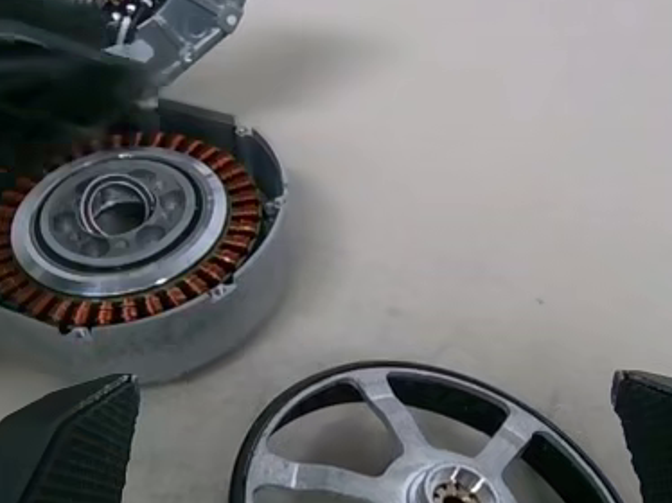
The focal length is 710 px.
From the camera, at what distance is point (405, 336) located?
0.19 metres

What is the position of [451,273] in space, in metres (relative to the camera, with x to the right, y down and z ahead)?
(0.034, 0.007, 0.211)

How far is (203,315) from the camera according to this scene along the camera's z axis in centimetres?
17.1

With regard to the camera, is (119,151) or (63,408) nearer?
(63,408)

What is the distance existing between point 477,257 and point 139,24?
123 mm

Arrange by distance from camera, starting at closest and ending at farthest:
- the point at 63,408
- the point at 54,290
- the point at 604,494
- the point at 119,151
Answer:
the point at 63,408 → the point at 604,494 → the point at 54,290 → the point at 119,151

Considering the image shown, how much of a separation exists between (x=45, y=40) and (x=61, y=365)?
80 millimetres

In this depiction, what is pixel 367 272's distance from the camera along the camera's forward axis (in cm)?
21.2

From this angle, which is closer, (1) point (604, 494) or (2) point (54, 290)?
(1) point (604, 494)

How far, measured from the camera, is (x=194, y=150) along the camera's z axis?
0.716 ft

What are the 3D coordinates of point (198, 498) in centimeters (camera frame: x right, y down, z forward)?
(-3.2, 5.8, 16.2)

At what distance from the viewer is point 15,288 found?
178 millimetres

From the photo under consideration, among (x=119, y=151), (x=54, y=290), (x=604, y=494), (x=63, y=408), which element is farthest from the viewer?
(x=119, y=151)

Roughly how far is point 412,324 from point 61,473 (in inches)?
5.36

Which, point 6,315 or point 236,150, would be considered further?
point 236,150

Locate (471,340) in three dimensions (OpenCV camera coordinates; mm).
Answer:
(36, 24, 193)

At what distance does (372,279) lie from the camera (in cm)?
21.0

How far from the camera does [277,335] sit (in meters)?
0.20

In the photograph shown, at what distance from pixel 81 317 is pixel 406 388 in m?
0.08

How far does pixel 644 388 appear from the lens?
0.10 metres

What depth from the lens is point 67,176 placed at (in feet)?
0.68

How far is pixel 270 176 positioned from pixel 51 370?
8.1cm

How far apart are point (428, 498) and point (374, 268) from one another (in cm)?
9.2
